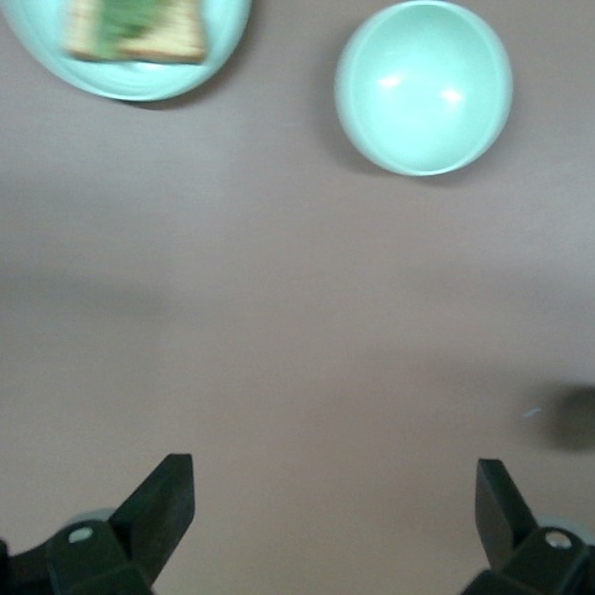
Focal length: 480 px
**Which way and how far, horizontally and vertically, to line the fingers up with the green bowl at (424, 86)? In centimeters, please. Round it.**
6 to the right, 23 up

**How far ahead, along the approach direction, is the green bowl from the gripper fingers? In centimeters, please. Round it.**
28

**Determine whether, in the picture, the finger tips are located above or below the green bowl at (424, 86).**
below

